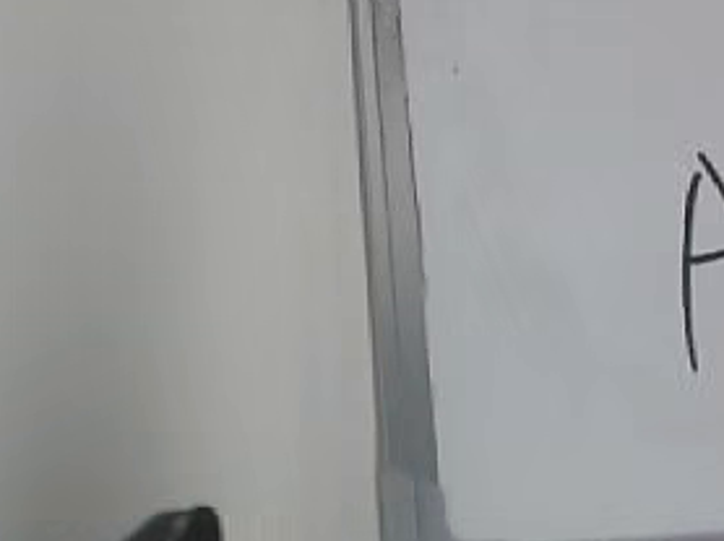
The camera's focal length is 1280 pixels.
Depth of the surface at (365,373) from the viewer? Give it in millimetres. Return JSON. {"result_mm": 433}
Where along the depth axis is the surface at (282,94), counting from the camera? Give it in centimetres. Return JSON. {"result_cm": 47.5}
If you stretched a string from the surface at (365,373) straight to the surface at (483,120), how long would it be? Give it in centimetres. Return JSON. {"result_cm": 10.6}
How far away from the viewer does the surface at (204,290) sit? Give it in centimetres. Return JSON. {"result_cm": 44.4}
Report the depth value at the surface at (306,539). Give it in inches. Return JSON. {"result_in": 16.1}
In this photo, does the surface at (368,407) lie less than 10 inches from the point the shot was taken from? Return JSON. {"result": false}
